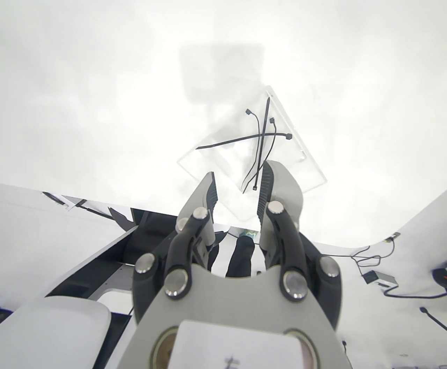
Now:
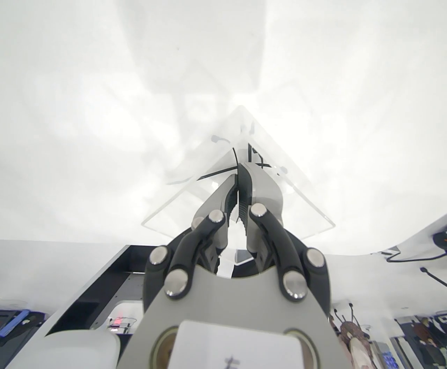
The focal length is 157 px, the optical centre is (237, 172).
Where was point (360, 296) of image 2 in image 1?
[354, 334]
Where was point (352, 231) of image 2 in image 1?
[344, 216]
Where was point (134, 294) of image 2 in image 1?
[126, 284]
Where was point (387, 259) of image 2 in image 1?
[385, 292]
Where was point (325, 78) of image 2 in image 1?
[327, 71]
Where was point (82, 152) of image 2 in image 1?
[141, 110]
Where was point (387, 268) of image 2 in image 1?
[384, 303]
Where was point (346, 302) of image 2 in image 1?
[339, 340]
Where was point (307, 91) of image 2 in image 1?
[314, 79]
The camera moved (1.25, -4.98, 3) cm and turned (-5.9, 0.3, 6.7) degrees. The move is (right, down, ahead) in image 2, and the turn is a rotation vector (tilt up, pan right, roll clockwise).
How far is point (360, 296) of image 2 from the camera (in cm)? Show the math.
Same point in image 1: (354, 334)
Lens distortion: small
With the camera's turn undone = (354, 334) rotated by (5.9, -0.3, -6.7) degrees = (358, 290)
Shift in y = 290 - 296 = -6 px, too small to triangulate
Depth by eye: about 238.5 cm
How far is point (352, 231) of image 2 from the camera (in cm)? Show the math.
Same point in image 1: (344, 216)
Lens distortion: small
With the camera's turn undone = (344, 216) rotated by (5.9, -0.3, -6.7) degrees = (344, 187)
Shift in y = 187 - 231 = -44 px
Pixels from centre = 187 - 172 = 15 px
Depth = (focal length * move down - pixels from centre * move ahead) / shift = (157 * (-4.98) - 15 * 3) / (-44) = (-781.86 - 45) / (-44) = -826.86 / (-44) = 18.8 cm
